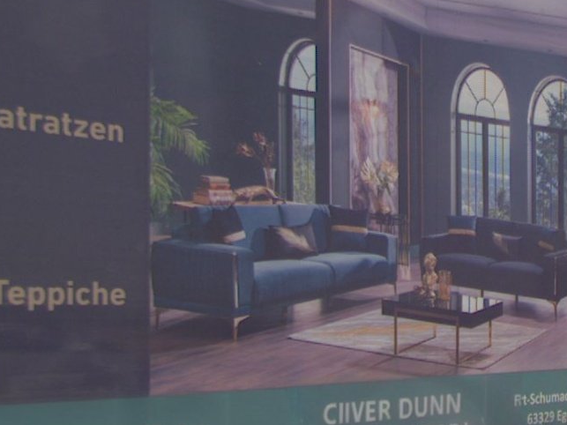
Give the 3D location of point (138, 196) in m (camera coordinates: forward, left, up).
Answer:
(2.92, 0.44, 0.04)

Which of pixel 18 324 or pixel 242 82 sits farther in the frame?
pixel 242 82

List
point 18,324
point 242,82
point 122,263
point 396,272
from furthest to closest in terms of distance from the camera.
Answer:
point 396,272 → point 242,82 → point 122,263 → point 18,324

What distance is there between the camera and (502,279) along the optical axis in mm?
3683

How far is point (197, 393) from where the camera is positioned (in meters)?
2.93

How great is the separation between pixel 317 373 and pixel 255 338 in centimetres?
28

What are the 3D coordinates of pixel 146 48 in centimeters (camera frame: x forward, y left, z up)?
(296, 41, 49)

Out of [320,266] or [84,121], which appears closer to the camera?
[84,121]

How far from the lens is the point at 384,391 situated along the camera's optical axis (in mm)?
3291

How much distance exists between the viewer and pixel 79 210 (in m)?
2.79

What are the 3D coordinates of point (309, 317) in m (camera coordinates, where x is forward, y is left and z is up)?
(3.19, -0.10, -0.37)

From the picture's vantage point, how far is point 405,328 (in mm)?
3408

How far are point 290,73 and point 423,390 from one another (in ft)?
4.15

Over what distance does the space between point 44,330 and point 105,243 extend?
31 cm

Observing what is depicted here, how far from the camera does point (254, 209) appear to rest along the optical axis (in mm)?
3098

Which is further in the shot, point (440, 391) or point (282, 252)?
point (440, 391)

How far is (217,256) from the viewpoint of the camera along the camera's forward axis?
303 cm

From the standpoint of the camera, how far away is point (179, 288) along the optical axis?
2962 millimetres

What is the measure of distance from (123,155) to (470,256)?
4.83 feet

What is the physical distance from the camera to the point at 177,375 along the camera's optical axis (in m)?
2.90

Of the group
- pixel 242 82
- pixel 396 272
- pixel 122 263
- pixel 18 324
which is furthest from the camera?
pixel 396 272

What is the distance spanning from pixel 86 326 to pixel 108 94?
68 centimetres

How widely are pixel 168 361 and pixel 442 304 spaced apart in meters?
1.15
